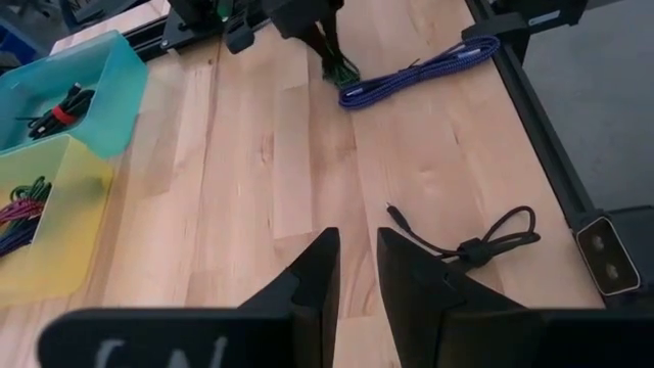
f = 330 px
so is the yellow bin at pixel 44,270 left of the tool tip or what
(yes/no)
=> yes
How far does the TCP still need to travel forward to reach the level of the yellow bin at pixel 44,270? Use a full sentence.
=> The fingertips would draw level with the yellow bin at pixel 44,270 after a forward move of 185 millimetres.
